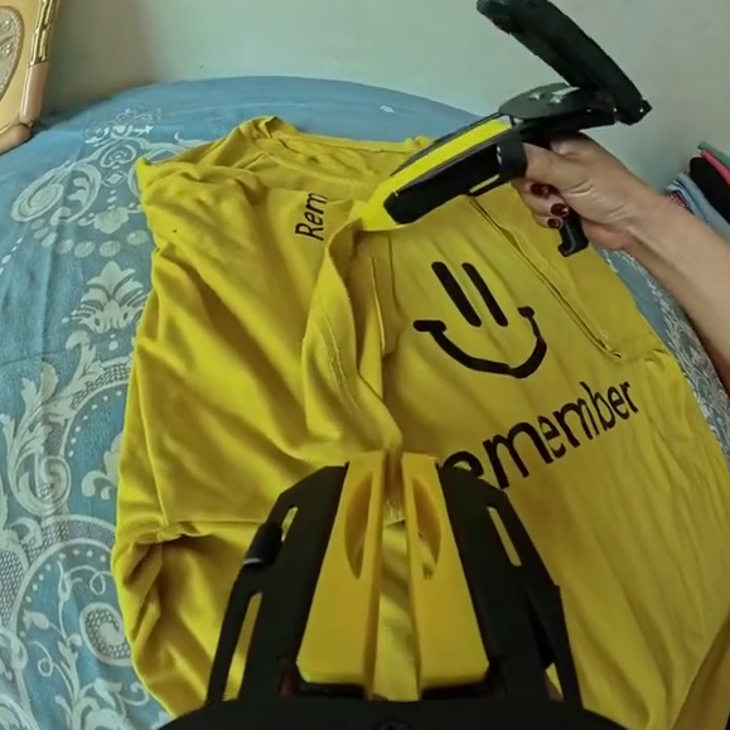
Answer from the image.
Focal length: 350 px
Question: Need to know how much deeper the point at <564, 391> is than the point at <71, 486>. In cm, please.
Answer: by 17.2 centimetres

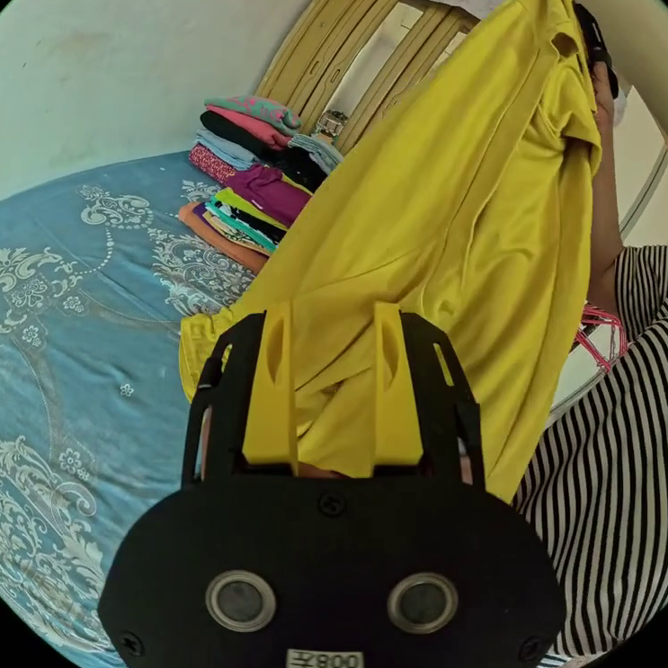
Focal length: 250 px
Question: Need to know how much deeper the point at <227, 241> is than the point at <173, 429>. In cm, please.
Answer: by 34.8 centimetres

